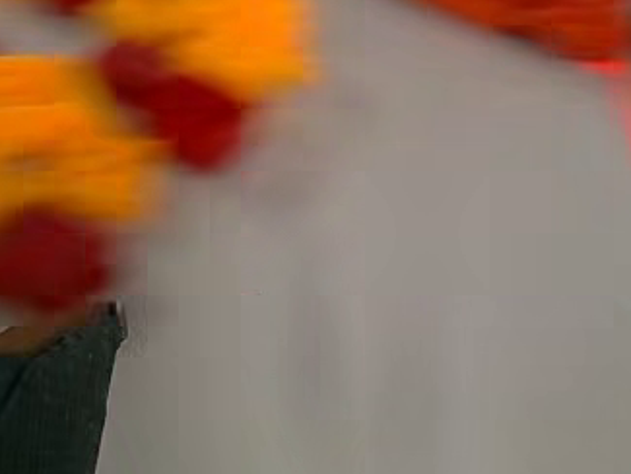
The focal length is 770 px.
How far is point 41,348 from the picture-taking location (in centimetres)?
7.8

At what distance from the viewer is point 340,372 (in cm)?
24.1

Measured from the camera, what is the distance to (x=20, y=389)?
7.1 cm

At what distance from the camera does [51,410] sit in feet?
0.26

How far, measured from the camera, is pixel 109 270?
0.24 meters

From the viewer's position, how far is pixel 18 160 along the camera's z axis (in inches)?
9.15

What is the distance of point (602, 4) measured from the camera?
451mm
